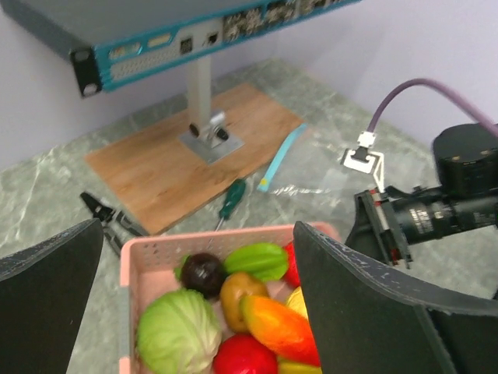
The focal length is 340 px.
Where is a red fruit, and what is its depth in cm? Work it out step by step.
Position in the image: (243, 358)
Edges: (217, 353), (275, 353)
Span in pixels = 275 - 217 = 58 px
True span ≈ 6.5 cm
Depth = focal length · true span / span in pixels = 340 · 6.5 / 58 = 38.1 cm
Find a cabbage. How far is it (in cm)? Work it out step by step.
Position in the image: (180, 331)
Edges: (137, 331), (221, 331)
Span in pixels = 221 - 137 = 84 px
True span ≈ 9.6 cm
Depth = focal length · true span / span in pixels = 340 · 9.6 / 84 = 38.9 cm
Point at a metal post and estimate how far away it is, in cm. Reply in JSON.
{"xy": [207, 138], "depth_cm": 64.5}
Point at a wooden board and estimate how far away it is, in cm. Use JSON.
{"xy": [163, 183], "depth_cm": 59.6}
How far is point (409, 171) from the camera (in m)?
0.69
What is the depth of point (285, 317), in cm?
37.5
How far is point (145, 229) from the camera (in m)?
0.53
